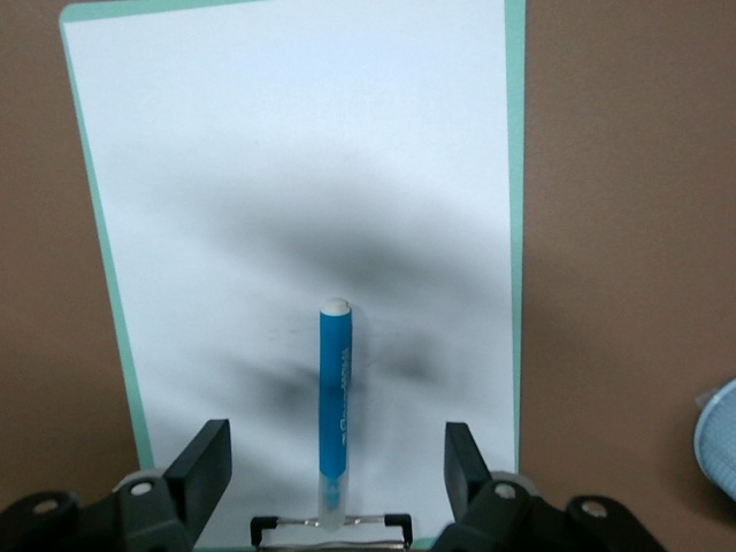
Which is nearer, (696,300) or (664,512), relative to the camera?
(696,300)

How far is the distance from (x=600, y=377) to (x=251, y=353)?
7.59 inches

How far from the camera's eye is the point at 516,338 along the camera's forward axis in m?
0.239

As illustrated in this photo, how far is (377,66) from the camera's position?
21.3 cm

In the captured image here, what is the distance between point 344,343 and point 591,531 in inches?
5.89

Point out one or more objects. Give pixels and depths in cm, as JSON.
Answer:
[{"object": "marker", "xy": [334, 391], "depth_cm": 23.3}]

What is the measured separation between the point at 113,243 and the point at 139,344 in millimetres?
57

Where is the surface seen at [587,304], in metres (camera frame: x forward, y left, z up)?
(0.235, -0.115, -0.014)

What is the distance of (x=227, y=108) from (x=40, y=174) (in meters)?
0.106

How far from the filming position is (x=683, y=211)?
0.223 metres

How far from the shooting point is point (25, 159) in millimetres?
229

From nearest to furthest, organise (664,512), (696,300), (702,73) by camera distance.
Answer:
(702,73)
(696,300)
(664,512)

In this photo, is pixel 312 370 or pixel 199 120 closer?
pixel 199 120

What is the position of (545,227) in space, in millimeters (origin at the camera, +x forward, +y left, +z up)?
(227, -90, 26)

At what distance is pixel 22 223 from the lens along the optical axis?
236 millimetres

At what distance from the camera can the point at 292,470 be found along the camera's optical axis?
25.9cm

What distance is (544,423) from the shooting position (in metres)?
0.250

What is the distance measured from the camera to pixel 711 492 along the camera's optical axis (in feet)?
0.837
